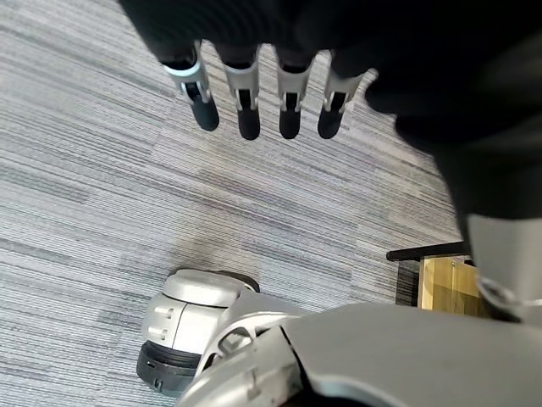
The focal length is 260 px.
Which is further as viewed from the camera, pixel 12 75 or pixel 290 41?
pixel 12 75

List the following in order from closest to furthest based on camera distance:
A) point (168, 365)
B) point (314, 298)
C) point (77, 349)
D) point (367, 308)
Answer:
point (367, 308) < point (168, 365) < point (77, 349) < point (314, 298)

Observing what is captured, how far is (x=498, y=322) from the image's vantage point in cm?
8.1

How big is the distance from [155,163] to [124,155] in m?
0.064

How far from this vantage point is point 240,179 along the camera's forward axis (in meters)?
0.675

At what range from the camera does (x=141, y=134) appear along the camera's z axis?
2.050 ft

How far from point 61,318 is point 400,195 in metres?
0.897

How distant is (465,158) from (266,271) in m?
0.596

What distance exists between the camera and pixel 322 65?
855 millimetres

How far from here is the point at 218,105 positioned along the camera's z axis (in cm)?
70.6

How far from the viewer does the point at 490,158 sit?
0.061 m

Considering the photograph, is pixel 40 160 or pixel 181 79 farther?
pixel 40 160

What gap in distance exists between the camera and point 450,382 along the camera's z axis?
0.062 meters

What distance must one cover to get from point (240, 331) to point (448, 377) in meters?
0.102

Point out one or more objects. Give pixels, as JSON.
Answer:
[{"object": "floor", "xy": [102, 162]}]

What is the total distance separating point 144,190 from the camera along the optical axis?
597 mm

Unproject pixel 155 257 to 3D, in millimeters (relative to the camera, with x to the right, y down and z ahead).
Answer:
(-260, 83, 571)

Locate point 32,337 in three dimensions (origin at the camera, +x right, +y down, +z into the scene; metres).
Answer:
(-0.443, 0.215, 0.480)
